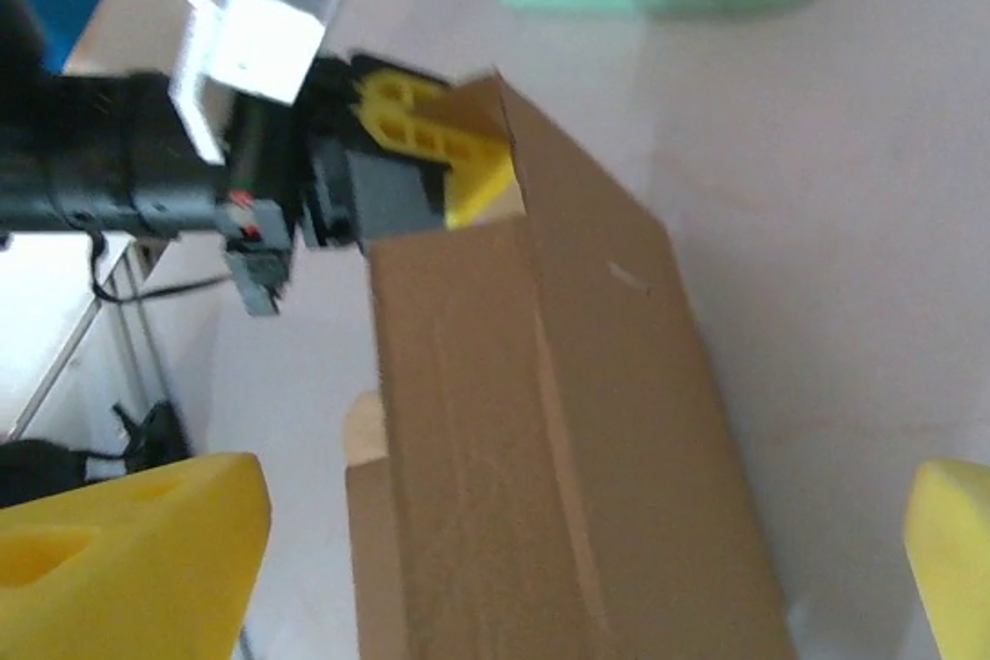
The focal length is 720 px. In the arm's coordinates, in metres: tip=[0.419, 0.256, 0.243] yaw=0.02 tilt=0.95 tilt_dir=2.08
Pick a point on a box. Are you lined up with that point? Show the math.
Box: at (554, 511)
Spot straight below the gripper: (913, 484)
Error right in the image: about -0.053 m
Error up in the image: about -0.006 m
Image right, in the arm's axes = (cos(yaw), sin(yaw)) = (cos(0.02), sin(0.02)) = (1.000, 0.020)
Image up, in the arm's axes = (-sin(yaw), cos(yaw)) = (-0.020, 1.000)
Move = error right * image right + error up * image up = -0.053 * (1.000, 0.020) + (-0.006) * (-0.020, 1.000) = (-0.053, -0.007) m
Goal = tip + move = (0.419, 0.256) + (-0.053, -0.007) = (0.366, 0.249) m
Distance to move = sqrt((-0.053)^2 + (-0.007)^2) = 0.053 m
Lined up (within 0.02 m)? 0.053 >= 0.02, so no
